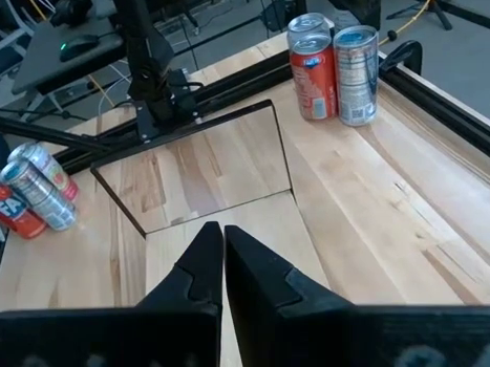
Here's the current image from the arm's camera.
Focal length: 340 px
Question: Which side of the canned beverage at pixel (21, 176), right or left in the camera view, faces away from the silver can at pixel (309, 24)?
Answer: Left.

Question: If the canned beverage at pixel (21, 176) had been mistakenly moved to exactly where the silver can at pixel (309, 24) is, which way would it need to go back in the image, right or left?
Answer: Left.

